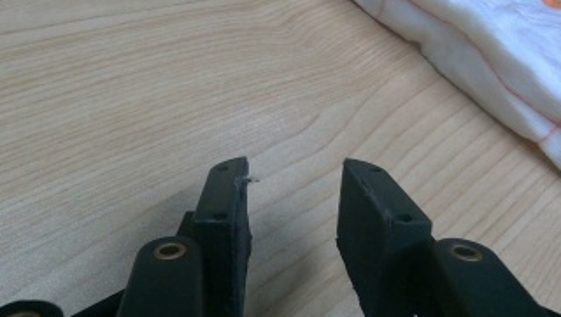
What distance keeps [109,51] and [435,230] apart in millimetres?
136

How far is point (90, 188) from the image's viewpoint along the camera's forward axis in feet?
0.370

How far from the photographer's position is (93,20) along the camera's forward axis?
15.1 centimetres

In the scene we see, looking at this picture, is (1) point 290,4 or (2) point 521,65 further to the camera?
(1) point 290,4

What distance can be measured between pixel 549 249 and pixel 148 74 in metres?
0.161

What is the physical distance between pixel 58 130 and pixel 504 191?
0.538ft

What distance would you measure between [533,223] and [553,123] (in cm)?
4.3

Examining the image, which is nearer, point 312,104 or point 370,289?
point 370,289

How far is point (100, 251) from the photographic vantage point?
10.3cm

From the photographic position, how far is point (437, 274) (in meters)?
0.067

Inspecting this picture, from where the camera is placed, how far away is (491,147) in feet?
0.538

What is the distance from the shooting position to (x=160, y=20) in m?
0.160

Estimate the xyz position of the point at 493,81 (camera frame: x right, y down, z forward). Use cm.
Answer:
(9.0, -3.3, 16.8)

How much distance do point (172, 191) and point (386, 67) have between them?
0.370 ft

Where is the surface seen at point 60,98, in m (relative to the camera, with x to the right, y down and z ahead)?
(-0.076, -0.021, 0.127)

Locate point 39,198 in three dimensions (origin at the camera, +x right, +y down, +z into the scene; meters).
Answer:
(-0.071, 0.012, 0.107)

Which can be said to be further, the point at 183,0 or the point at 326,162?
the point at 183,0

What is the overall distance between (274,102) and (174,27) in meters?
0.054

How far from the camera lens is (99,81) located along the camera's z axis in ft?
0.444

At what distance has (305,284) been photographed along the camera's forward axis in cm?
11.2

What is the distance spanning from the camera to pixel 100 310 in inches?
2.49

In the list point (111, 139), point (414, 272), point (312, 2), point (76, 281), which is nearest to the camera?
point (414, 272)

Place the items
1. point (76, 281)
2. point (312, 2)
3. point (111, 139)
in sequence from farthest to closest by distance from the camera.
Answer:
1. point (312, 2)
2. point (111, 139)
3. point (76, 281)
